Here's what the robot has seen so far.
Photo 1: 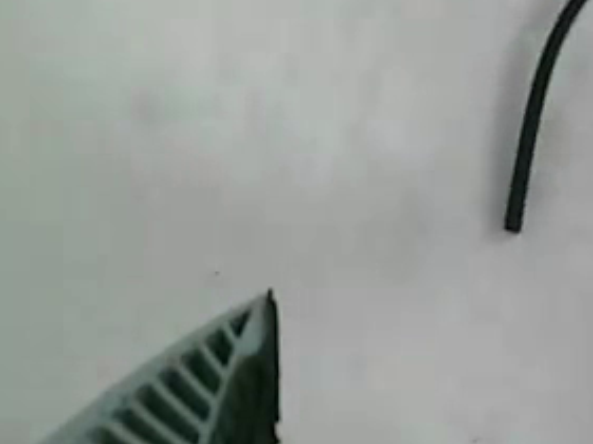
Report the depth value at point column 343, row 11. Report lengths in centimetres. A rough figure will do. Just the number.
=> 18
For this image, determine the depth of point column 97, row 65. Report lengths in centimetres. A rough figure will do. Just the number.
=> 19
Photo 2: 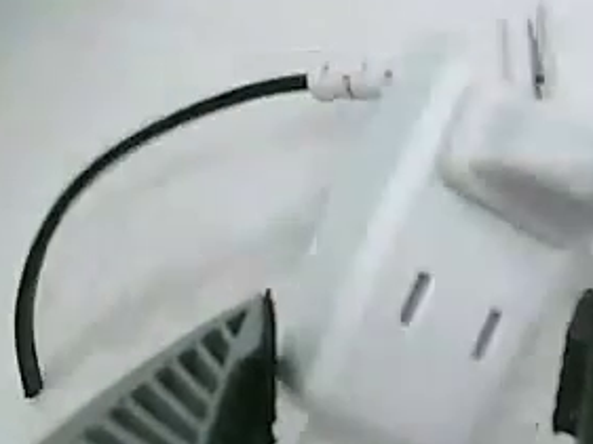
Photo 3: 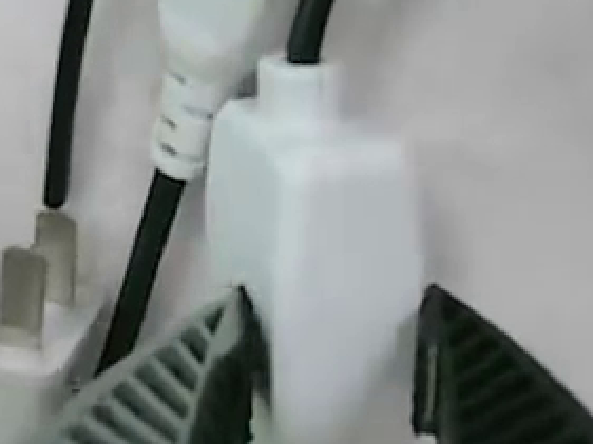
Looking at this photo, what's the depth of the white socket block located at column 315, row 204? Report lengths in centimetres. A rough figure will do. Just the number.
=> 11
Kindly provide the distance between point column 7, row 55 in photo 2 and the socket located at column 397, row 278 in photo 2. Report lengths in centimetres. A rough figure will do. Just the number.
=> 16
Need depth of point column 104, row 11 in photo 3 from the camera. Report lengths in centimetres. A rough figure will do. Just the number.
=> 13
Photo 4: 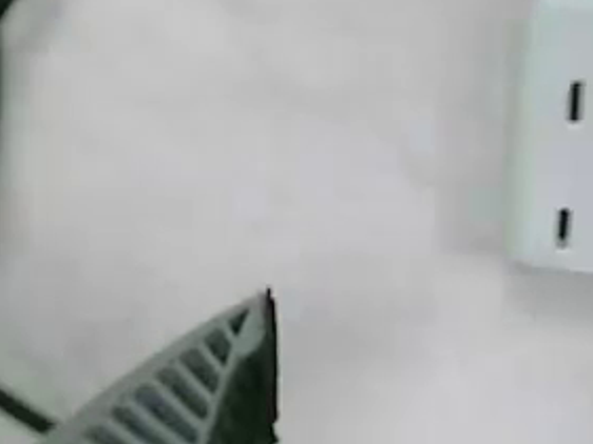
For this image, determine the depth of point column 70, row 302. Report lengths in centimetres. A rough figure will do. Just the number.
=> 21
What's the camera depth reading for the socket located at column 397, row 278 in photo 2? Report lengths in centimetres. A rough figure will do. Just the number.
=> 12
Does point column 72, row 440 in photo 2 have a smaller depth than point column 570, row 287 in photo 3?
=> yes
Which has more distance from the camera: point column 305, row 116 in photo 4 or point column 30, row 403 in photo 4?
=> point column 30, row 403 in photo 4
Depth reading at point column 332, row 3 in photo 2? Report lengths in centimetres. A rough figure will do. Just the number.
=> 20
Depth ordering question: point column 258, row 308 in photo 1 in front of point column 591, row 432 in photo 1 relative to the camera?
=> yes
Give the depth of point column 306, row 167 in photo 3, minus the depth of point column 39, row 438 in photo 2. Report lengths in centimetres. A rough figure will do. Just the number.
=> -12
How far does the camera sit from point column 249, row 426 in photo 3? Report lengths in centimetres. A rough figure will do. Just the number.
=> 12
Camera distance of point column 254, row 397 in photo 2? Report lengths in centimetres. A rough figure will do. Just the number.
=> 12
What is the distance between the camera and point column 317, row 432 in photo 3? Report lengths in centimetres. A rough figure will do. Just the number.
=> 12
